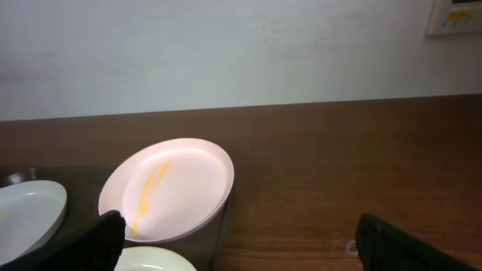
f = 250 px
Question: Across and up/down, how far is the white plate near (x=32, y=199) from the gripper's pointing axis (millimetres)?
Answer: left: 323 mm; down: 179 mm

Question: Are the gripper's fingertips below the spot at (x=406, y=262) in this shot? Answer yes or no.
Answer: no

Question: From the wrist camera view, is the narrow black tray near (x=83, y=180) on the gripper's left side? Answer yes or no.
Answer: yes

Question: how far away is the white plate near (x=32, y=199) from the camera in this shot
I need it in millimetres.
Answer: 378 mm

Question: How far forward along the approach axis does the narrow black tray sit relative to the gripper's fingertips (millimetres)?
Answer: 273 mm

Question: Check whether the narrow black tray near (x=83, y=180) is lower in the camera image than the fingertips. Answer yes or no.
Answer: no

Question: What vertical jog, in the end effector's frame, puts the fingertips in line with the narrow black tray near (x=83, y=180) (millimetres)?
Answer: down: 174 mm

